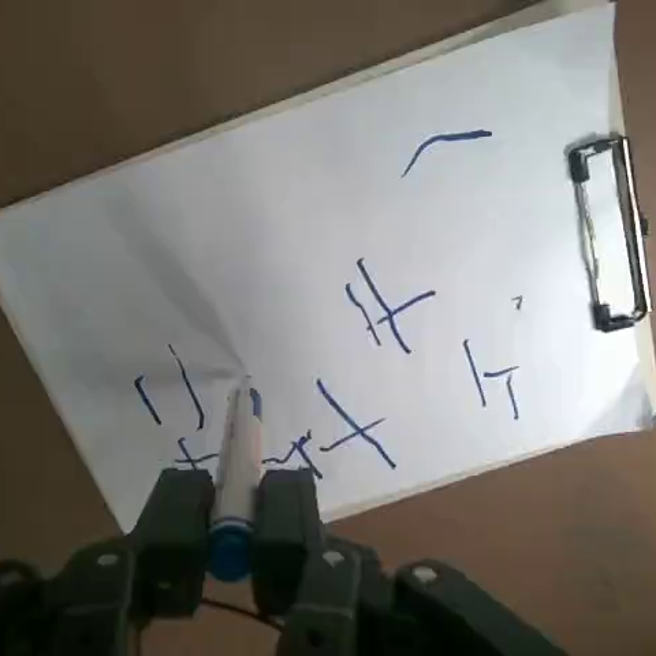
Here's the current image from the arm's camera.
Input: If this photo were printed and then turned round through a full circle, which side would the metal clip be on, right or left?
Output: right
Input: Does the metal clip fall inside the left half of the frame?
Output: no
